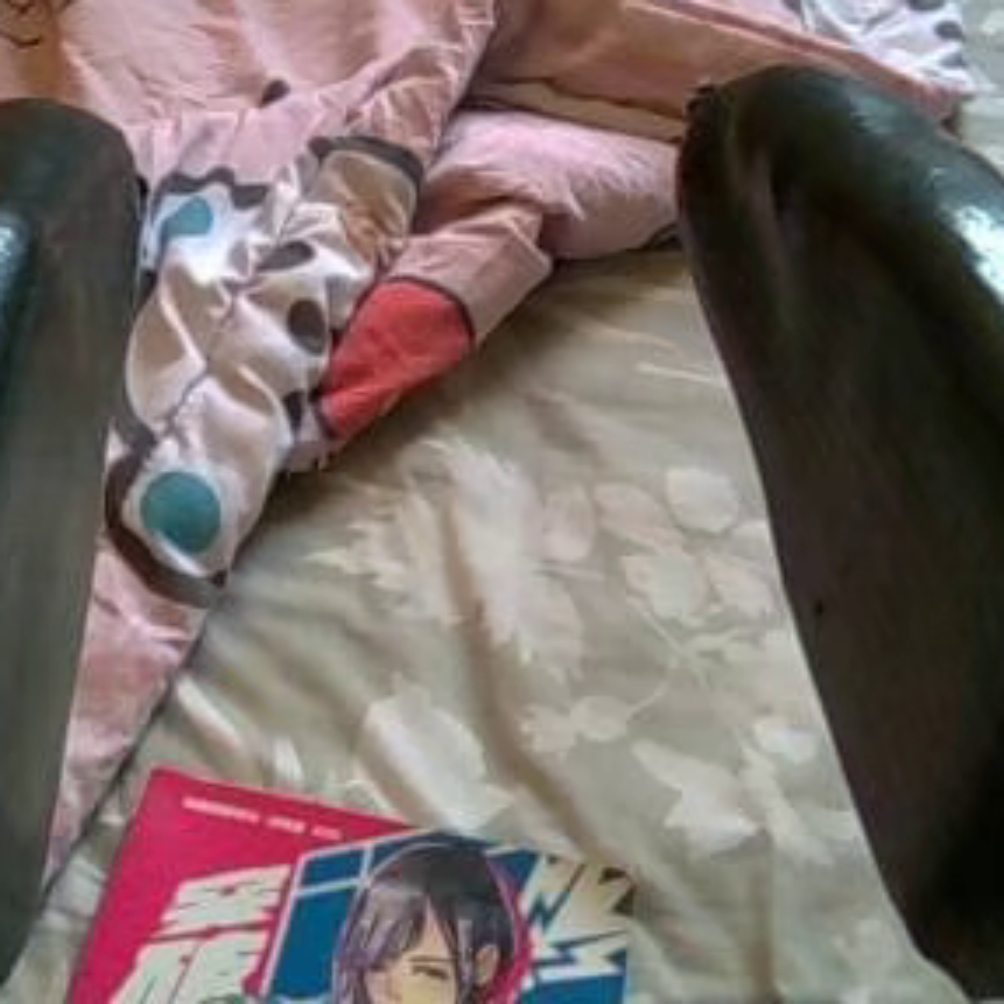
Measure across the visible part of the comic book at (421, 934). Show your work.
True span ≈ 15.0 cm
Opposite edges: (103, 896), (627, 959)
Span in pixels = √((627 − 103)² + (959 − 896)²) = 528 px
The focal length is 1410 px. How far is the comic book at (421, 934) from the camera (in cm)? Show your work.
Depth = focal length × true span / span in pixels = 1410 × 15.0 / 528 = 40.1 cm
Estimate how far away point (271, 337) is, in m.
0.513
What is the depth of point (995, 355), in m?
0.063
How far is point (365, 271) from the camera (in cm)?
54.0
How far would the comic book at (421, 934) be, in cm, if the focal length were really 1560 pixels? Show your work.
Depth = focal length × true span / span in pixels = 1560 × 15.0 / 528 = 44.3 cm
